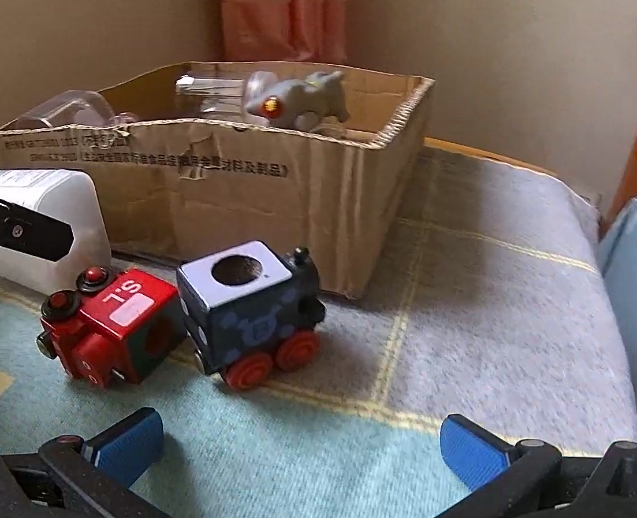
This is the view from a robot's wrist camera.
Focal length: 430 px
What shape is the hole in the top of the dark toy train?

Round

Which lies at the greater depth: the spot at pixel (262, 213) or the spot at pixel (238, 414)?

The spot at pixel (262, 213).

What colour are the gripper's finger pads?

Blue

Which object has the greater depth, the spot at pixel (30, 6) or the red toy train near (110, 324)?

The spot at pixel (30, 6).

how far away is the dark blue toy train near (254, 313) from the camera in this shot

139 millimetres.

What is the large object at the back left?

It is an open cardboard box.

